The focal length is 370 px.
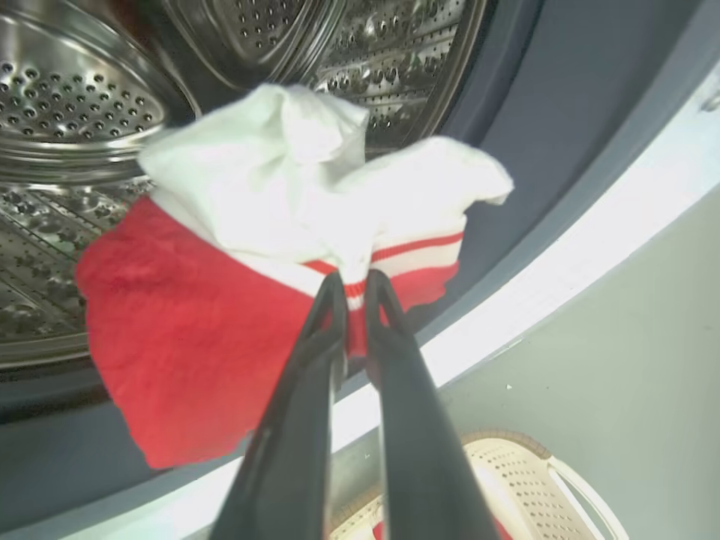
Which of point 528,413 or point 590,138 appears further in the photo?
point 528,413

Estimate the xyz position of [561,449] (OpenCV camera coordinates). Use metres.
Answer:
(0.266, 0.238, 0.492)

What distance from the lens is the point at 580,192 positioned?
0.164 metres

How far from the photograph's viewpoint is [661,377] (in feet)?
1.719

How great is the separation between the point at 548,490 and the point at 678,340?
13.68 inches

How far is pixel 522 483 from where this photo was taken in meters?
0.418

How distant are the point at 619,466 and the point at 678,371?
169 mm

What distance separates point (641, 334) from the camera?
55.3 centimetres

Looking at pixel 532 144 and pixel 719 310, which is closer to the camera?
pixel 532 144

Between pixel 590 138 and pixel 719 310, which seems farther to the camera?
pixel 719 310

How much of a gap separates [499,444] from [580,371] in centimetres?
24.5

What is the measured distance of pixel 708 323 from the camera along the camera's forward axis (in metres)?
0.551

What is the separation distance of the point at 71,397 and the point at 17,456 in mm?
34

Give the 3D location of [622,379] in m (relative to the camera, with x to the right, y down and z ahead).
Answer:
(0.375, 0.158, 0.527)

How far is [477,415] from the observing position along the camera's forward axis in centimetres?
51.7

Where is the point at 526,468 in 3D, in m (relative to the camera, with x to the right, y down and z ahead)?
(0.173, 0.208, 0.390)

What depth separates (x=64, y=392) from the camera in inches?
6.98

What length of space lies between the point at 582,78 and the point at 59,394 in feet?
0.919

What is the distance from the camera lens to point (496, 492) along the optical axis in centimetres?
46.0

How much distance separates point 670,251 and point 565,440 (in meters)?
0.376

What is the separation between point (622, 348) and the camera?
0.546 metres
